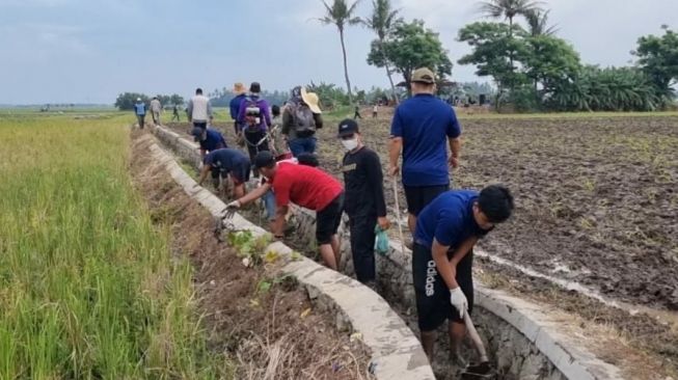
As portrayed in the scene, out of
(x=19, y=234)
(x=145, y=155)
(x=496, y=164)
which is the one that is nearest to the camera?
(x=19, y=234)

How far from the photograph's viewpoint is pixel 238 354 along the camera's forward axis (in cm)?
351

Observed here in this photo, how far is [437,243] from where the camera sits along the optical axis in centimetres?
320

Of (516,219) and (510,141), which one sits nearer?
(516,219)

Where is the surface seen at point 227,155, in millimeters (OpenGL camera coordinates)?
(-1236, 387, -7441)

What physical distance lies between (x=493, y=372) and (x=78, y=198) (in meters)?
4.55

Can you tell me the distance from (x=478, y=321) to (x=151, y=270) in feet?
6.68

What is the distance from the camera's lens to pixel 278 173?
185 inches

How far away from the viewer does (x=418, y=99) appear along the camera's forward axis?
429 centimetres

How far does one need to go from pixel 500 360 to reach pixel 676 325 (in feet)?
3.51

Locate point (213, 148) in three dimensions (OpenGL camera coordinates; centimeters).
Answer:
(-169, 55, -902)

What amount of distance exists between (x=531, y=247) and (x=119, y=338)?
356cm

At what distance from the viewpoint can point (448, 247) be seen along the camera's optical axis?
3.19 metres

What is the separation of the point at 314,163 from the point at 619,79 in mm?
33100

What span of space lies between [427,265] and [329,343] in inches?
25.3

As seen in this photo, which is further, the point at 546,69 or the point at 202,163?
the point at 546,69

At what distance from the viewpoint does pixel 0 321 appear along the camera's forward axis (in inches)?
124

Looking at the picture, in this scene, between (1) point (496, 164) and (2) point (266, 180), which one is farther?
(1) point (496, 164)

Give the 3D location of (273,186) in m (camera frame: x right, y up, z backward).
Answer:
(-0.46, 0.03, -4.74)

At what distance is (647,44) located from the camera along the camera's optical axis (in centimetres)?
3488

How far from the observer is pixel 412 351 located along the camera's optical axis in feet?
9.87

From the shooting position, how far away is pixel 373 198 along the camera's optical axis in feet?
14.7

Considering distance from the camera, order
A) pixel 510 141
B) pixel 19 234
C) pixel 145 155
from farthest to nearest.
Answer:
pixel 510 141
pixel 145 155
pixel 19 234
